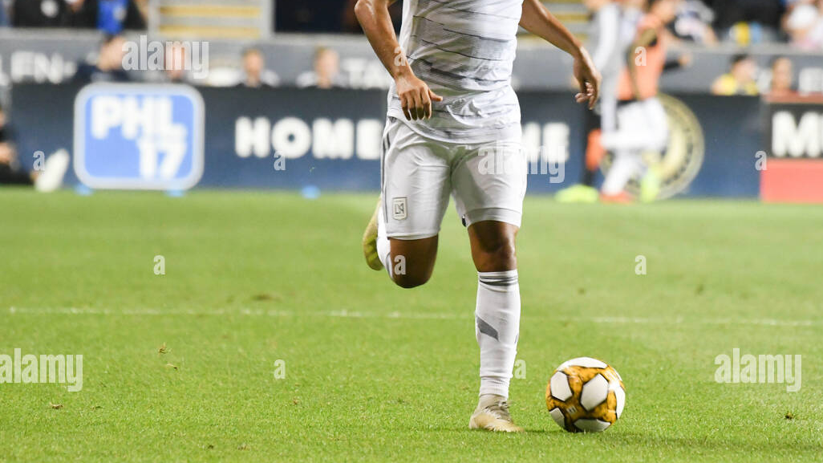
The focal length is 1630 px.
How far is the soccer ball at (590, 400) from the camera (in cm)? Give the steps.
Edge pixels: (545, 395), (625, 395)
Physical size ≈ 27.9 cm
Size in the image = 625 - 545 = 80 px
Distance = focal length × physical size / size in the image = 1630 × 27.9 / 80 = 568.5 cm
